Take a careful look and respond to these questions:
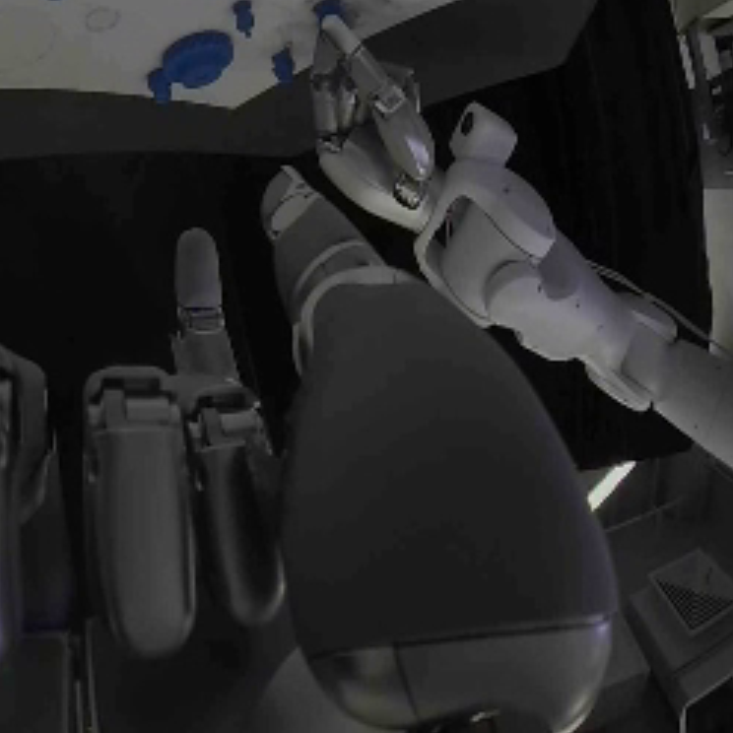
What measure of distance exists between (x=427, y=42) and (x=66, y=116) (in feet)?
1.32

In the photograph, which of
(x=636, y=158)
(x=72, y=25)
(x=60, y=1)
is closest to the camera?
(x=60, y=1)

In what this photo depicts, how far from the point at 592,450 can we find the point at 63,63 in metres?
1.54

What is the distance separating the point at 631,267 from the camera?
1.14 meters

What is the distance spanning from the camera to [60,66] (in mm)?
189

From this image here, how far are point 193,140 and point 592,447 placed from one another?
1394mm

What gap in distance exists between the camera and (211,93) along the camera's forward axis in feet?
1.19

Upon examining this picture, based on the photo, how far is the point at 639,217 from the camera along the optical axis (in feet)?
3.66

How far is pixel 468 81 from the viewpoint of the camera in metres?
0.62

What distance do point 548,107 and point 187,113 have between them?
1.11 m

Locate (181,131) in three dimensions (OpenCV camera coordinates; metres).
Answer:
(-0.237, -0.251, 0.442)

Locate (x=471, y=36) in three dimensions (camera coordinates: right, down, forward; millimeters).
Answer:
(142, -318, 415)

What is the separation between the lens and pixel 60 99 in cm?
22.8

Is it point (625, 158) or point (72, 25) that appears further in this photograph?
point (625, 158)

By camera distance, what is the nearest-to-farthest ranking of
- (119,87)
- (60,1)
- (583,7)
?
1. (60,1)
2. (119,87)
3. (583,7)

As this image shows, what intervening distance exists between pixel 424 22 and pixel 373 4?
3.84 inches

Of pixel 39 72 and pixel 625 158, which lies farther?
pixel 625 158

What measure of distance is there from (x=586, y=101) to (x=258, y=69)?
1160mm

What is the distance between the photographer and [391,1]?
28.2 cm

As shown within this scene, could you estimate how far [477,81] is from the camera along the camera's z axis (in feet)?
2.07

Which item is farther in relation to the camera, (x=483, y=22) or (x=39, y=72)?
(x=483, y=22)

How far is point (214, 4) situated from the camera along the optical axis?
21.4cm

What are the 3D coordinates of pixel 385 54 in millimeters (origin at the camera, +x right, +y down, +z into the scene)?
(33, -294, 412)
